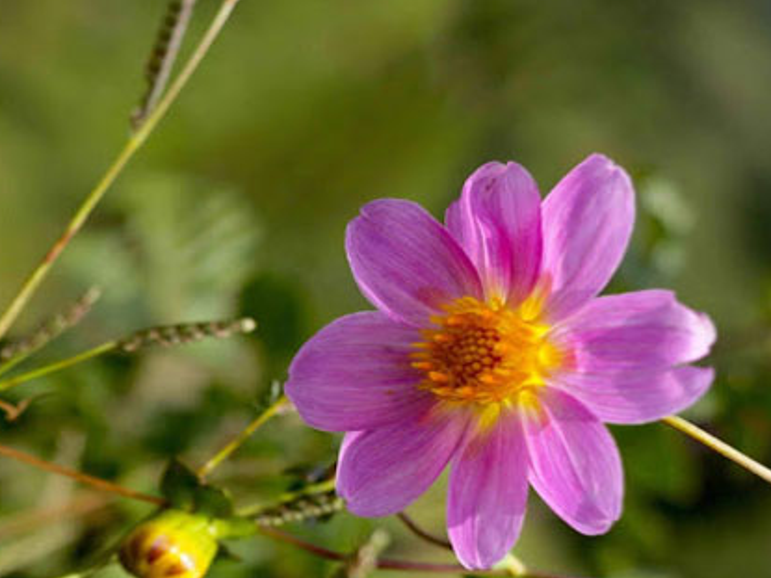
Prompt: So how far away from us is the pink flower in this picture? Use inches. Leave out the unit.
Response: 12.8

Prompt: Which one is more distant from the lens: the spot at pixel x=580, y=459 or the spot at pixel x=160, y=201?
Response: spot at pixel x=160, y=201

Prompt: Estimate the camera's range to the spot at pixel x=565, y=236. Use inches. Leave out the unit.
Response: 12.1

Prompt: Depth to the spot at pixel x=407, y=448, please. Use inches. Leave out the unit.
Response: 12.8

